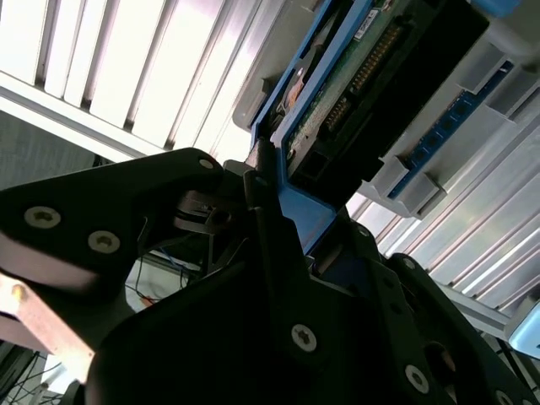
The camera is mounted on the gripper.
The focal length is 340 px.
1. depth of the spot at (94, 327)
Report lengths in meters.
That's 0.064 meters.
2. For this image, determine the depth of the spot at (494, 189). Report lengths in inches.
Its depth is about 12.8 inches.
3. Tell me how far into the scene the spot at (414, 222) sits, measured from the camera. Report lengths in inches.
Estimated at 13.8 inches.
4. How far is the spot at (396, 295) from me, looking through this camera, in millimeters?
The camera is 91 millimeters from the spot at (396, 295).
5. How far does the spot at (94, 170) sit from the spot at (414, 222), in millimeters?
I get 331 millimeters.
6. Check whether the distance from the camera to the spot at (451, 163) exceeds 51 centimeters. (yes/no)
no
